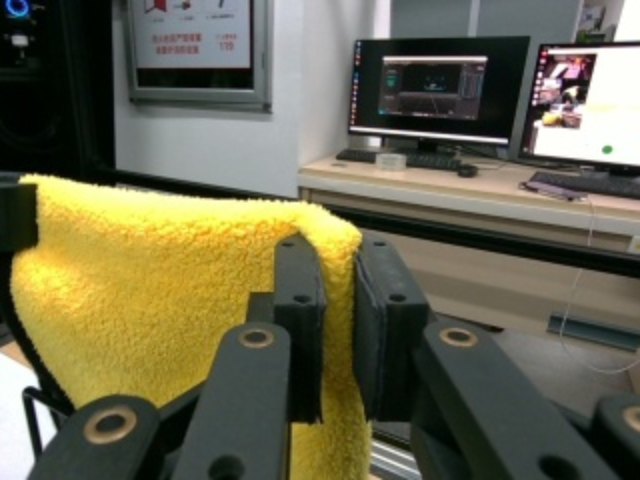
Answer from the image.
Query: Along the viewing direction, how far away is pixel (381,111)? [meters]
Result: 1.725 m or so.
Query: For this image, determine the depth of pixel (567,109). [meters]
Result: Approximately 1.420 m.
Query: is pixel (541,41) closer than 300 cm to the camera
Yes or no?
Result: yes
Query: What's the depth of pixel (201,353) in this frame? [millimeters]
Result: I'd estimate 120 mm.
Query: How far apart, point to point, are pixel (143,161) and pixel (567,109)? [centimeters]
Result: That's roughly 151.0 cm.
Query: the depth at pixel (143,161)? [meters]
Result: Roughly 1.685 m from the viewpoint.
